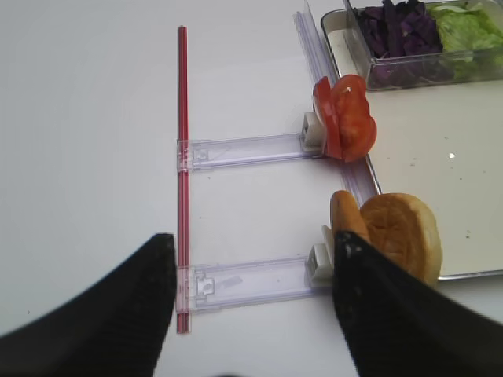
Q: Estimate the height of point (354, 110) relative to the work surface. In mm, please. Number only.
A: 49
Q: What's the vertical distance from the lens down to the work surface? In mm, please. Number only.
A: 332
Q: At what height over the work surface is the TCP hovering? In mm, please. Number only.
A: 216
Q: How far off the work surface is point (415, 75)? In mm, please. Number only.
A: 21
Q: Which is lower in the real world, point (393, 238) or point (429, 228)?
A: point (393, 238)
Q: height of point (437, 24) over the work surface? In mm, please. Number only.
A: 31
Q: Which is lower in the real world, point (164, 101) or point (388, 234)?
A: point (164, 101)
